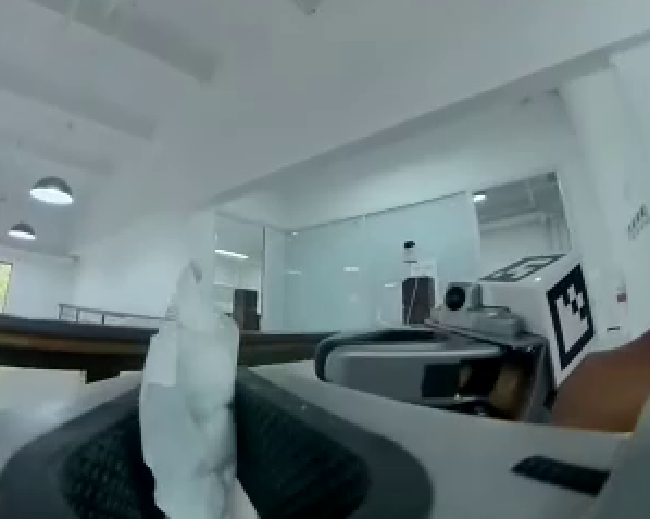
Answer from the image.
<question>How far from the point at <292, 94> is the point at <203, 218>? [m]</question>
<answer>~2.3 meters.</answer>
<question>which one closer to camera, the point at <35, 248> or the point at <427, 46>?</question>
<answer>The point at <427, 46>.</answer>
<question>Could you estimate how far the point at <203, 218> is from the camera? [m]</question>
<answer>~4.4 meters.</answer>
